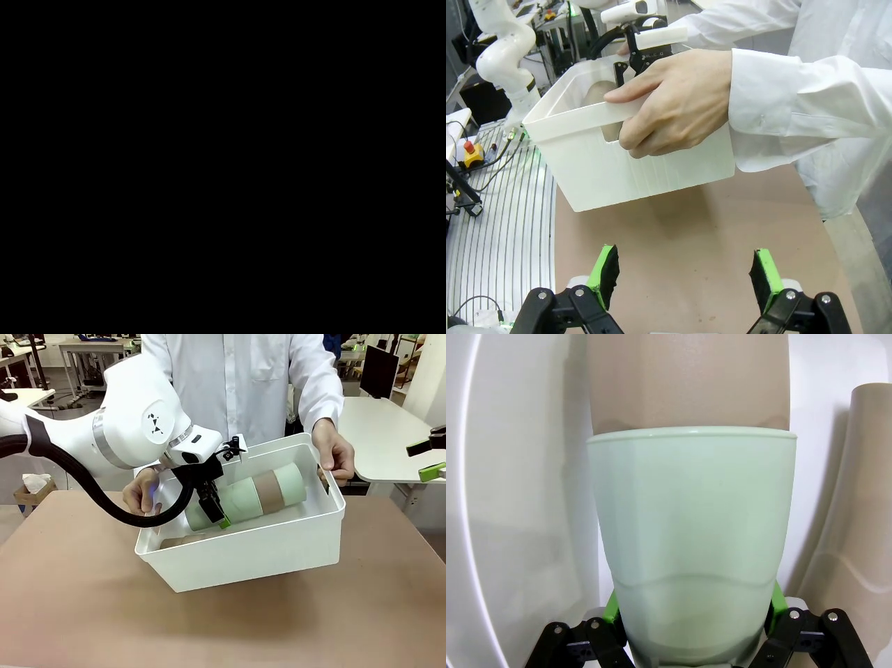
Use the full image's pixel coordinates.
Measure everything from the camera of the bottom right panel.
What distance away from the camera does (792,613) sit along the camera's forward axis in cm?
9.2

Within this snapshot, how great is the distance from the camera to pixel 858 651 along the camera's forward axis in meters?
0.063

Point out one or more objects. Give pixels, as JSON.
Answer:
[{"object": "tan cup", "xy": [689, 379]}]

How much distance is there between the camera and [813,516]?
0.923ft
